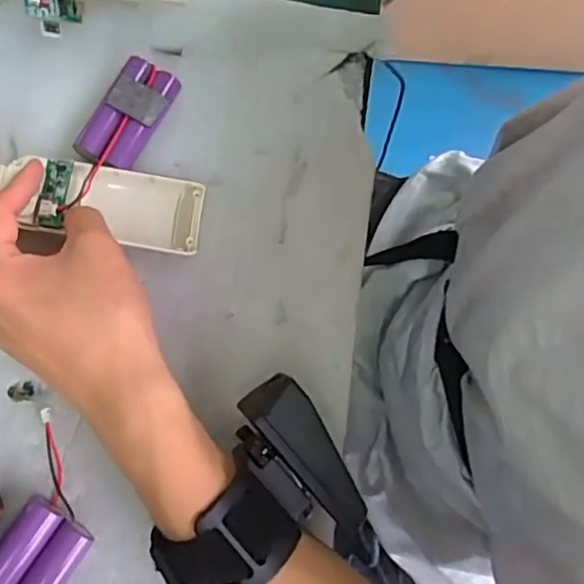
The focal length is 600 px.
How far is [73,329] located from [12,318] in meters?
0.030

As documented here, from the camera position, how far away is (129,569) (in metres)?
0.282

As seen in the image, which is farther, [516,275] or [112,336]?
[516,275]

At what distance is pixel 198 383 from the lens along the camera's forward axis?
0.312 m

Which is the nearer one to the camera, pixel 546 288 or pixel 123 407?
pixel 123 407

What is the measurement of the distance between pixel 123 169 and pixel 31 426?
14.5 centimetres

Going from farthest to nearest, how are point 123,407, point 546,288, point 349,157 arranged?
1. point 349,157
2. point 546,288
3. point 123,407

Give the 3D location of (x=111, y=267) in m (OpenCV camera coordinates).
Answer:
(-0.080, -0.011, 0.250)

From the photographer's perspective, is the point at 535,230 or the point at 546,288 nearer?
the point at 546,288

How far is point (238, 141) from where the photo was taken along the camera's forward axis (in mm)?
345

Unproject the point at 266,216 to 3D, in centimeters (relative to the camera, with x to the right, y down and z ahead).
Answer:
(-1.7, -4.3, 33.8)

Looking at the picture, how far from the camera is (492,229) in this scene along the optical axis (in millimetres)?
366

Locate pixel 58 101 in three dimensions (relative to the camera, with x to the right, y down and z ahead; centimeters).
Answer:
(-14.3, -11.7, 33.8)

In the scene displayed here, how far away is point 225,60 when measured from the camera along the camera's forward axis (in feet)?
1.176

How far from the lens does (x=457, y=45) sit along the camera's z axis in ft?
3.867

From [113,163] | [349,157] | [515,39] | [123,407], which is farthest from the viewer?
[515,39]

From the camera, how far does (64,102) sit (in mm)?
340

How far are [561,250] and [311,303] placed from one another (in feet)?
0.377

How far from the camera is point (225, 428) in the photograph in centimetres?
30.7

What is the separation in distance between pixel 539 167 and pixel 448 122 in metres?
0.900

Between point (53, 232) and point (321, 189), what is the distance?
0.151m

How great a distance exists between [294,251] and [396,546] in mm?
261

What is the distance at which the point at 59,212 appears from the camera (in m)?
0.292
